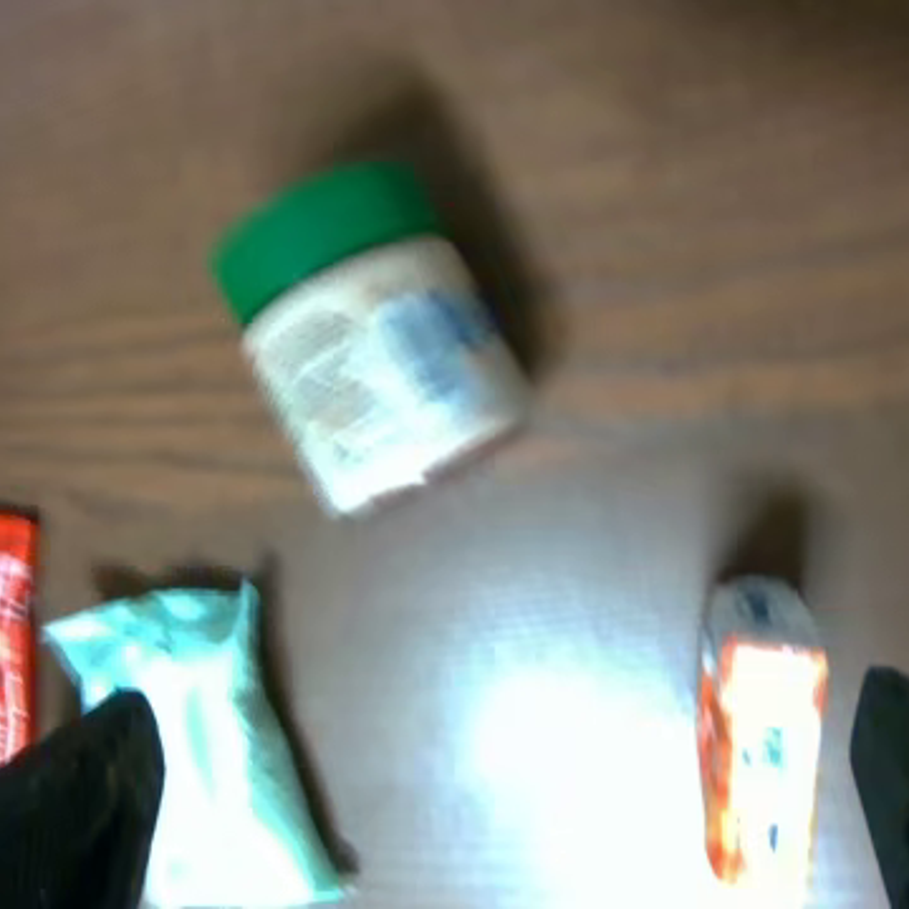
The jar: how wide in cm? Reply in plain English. A grasp on the jar requires a jaw opening of about 6.3 cm.
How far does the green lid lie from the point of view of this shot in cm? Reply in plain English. The green lid appears at a camera distance of 21.2 cm.
